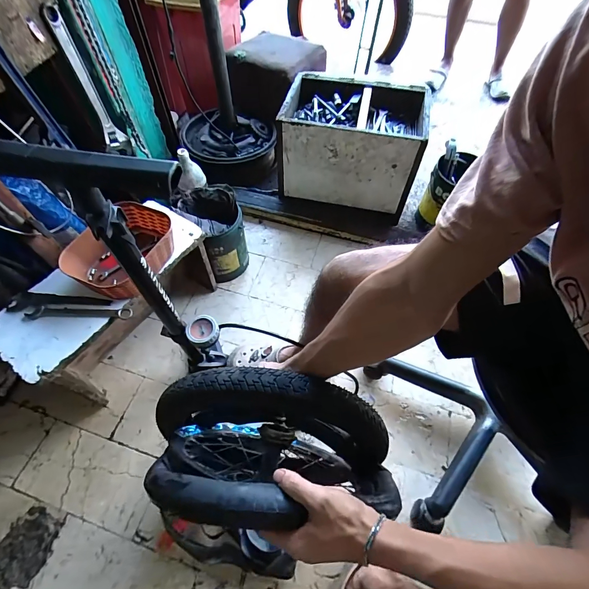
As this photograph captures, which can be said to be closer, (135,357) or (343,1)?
(135,357)

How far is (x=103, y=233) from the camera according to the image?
0.37 meters

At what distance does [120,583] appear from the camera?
613 millimetres

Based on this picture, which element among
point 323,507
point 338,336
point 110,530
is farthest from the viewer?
point 110,530

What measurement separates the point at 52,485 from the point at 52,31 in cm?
87.0

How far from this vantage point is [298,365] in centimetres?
47.7

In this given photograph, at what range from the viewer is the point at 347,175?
0.98 metres

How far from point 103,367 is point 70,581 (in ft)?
1.39

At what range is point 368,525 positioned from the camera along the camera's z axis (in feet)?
1.05

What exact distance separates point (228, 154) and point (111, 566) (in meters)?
1.13

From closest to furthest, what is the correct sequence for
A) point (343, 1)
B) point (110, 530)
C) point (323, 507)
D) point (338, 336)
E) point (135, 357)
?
1. point (323, 507)
2. point (338, 336)
3. point (110, 530)
4. point (135, 357)
5. point (343, 1)

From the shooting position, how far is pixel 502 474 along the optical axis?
0.73 m

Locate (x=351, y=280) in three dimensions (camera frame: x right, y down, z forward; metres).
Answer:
(0.071, -0.018, 0.407)

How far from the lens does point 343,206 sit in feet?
3.54

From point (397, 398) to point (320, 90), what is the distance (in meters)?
0.94

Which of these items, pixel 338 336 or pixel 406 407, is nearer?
pixel 338 336

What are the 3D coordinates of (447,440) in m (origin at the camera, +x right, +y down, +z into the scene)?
(0.360, 0.344, 0.768)

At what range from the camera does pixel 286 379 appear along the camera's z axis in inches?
17.55

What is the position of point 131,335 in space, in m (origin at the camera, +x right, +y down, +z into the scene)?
(-0.442, 0.111, 0.885)

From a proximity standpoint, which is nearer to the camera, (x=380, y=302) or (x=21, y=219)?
(x=380, y=302)

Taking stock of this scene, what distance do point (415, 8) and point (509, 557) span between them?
2347mm

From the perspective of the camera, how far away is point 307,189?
1.06m

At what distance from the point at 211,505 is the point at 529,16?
226.7cm
